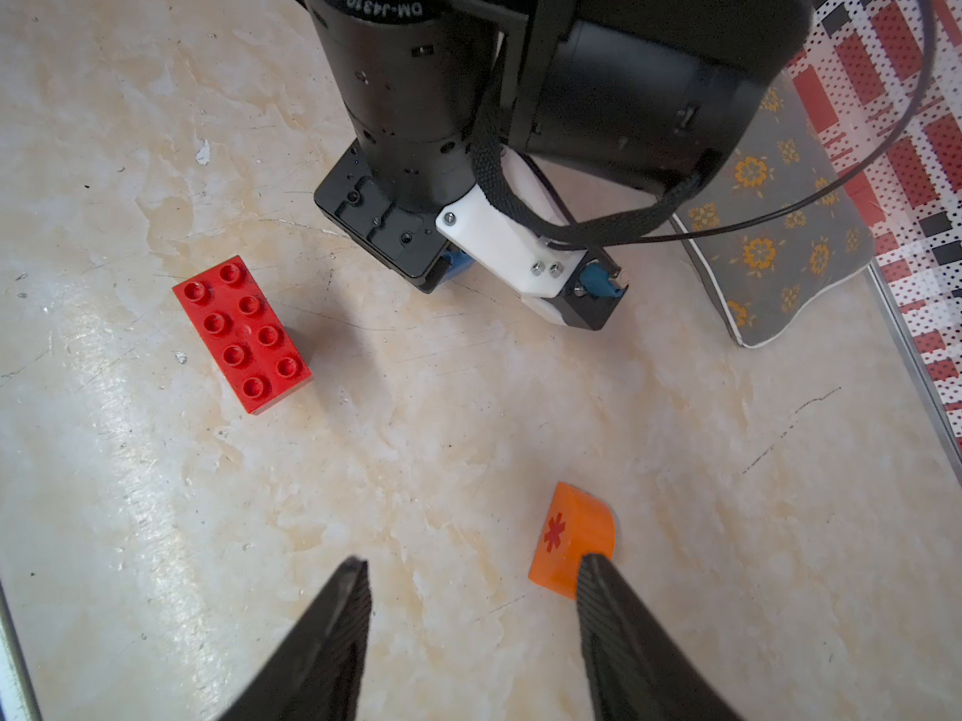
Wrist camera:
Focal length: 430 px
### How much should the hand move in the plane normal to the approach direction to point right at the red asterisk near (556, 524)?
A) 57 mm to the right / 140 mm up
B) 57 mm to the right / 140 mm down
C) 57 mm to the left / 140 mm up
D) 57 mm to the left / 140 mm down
B

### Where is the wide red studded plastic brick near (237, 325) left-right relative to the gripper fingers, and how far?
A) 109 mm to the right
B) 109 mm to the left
B

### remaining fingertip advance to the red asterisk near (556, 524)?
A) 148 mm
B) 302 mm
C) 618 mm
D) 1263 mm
A

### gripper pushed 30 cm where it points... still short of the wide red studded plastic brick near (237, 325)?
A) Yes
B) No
B

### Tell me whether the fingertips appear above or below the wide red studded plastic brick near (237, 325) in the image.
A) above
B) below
B

